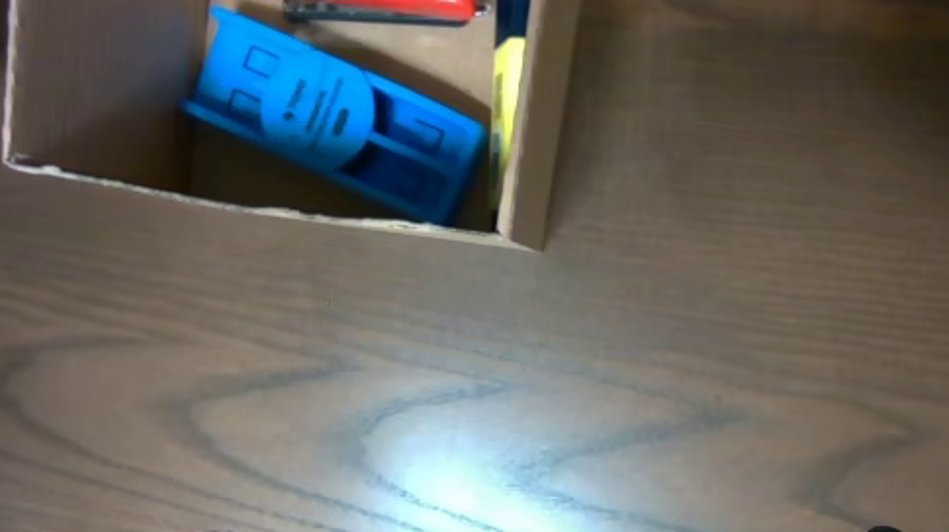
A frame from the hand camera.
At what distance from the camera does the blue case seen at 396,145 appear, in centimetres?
28.9 centimetres
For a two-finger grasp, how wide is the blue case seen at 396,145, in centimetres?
4.9 centimetres
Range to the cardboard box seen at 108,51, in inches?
10.3 inches
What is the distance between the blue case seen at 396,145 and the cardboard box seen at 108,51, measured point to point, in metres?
0.121 metres
